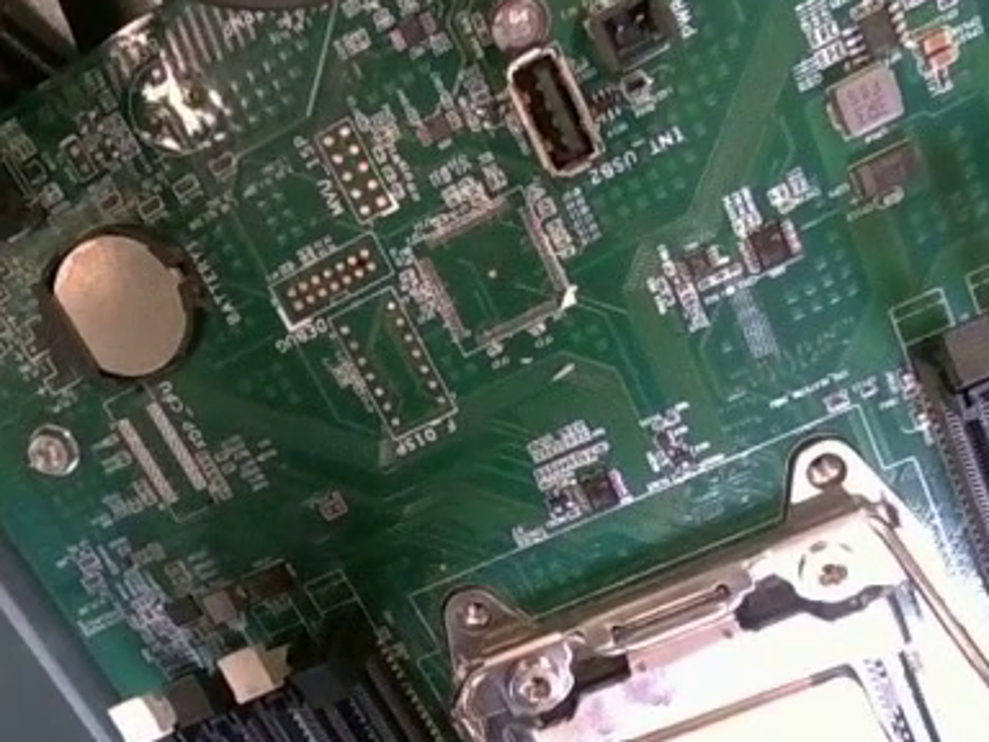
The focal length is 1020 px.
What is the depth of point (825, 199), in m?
0.13
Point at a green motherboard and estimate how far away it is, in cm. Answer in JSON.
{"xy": [573, 220], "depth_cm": 13.6}
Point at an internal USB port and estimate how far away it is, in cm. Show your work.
Position in the image: (544, 88)
Endpoints: (527, 52), (580, 172)
Apparent span = sqrt((580 - 527)^2 + (172 - 52)^2) = 131 px
Actual span: about 1.5 cm
Depth = focal length * actual span / apparent span = 1020 * 1.5 / 131 = 11.7 cm
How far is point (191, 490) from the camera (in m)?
0.16
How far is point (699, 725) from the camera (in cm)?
15.5
